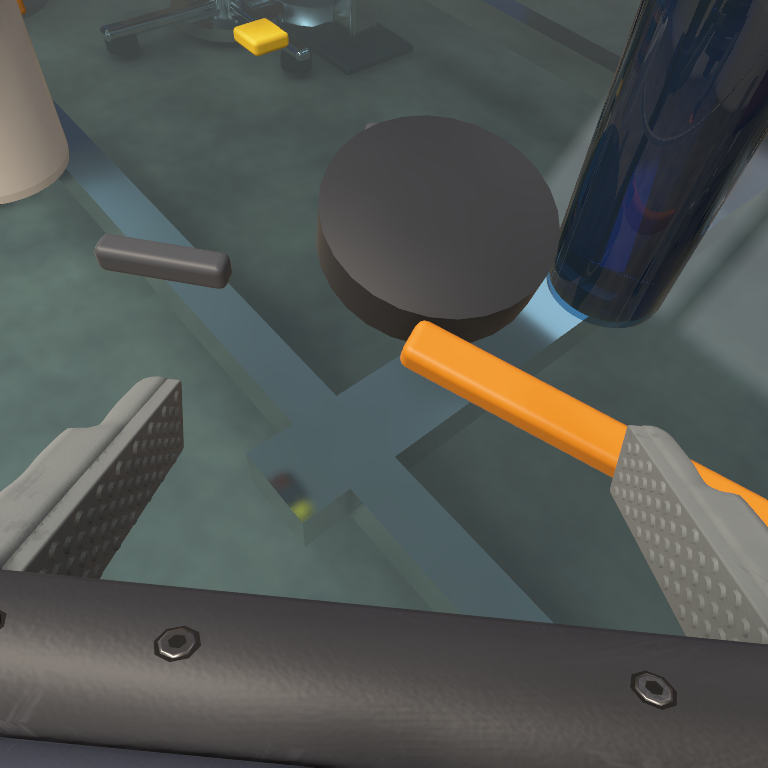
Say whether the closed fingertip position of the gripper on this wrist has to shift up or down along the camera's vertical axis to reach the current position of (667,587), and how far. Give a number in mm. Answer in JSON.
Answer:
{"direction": "down", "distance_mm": 28}

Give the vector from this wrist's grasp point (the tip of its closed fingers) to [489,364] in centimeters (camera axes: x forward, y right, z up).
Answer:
(7.4, 3.5, 2.1)

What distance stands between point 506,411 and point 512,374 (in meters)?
0.014

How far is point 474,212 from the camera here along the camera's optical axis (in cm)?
28.0

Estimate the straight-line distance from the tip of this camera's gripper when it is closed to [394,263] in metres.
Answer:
0.122

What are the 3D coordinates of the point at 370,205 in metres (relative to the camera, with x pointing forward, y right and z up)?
(0.276, -0.006, 0.077)

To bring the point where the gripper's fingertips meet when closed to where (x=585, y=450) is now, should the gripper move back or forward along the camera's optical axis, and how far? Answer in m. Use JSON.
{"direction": "forward", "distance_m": 0.069}

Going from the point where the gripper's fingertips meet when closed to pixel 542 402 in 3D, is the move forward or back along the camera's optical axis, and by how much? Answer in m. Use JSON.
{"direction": "forward", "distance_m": 0.071}

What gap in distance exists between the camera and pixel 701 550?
0.389ft

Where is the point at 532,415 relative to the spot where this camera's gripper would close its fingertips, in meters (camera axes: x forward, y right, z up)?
(0.069, 0.050, 0.002)

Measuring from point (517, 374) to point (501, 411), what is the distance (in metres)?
0.015

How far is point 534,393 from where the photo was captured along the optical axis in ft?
0.773

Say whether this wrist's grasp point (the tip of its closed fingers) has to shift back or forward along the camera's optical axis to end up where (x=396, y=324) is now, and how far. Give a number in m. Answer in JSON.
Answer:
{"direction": "forward", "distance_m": 0.113}

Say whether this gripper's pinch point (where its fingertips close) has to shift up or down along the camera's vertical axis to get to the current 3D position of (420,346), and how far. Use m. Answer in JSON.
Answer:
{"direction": "up", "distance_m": 0.027}

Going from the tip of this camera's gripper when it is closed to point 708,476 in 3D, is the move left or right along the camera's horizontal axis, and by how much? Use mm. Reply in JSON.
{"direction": "right", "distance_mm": 113}

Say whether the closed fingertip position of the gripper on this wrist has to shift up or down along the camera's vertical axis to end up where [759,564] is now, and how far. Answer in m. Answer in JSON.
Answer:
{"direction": "down", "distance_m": 0.018}

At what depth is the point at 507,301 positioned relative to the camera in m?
0.271

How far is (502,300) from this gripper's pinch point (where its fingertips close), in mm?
127

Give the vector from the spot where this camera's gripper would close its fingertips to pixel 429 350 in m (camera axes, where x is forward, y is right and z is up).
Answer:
(0.073, 0.012, 0.026)

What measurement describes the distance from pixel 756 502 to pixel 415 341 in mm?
136
